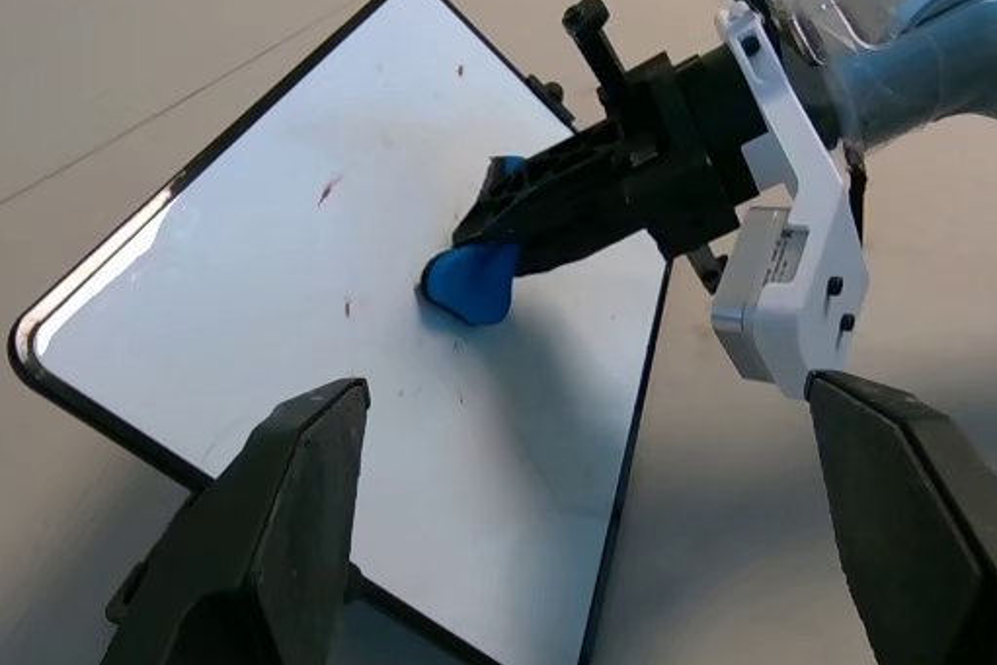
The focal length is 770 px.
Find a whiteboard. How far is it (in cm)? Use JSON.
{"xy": [260, 281], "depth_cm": 25.3}
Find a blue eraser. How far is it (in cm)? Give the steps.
Pixel: (467, 279)
Edges: (469, 244), (469, 322)
Apparent span = 322 - 244 = 78 px
True span ≈ 3.1 cm
Distance from the camera = focal length × true span / apparent span = 770 × 3.1 / 78 = 30.6 cm
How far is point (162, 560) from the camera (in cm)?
8.1
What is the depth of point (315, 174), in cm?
28.7
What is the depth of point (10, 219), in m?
0.447
